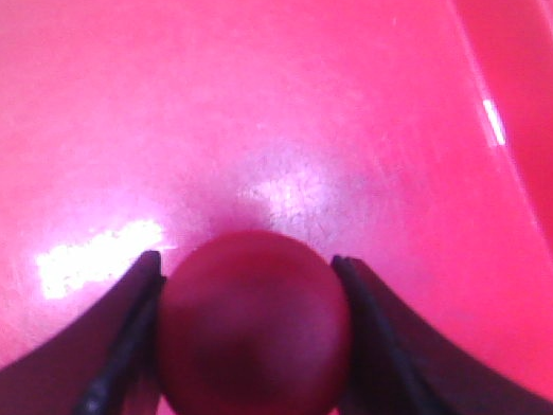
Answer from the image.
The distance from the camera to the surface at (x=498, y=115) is 19 centimetres.
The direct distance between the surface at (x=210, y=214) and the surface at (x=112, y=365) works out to 11 centimetres.
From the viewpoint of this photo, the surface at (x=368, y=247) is 18 centimetres away.
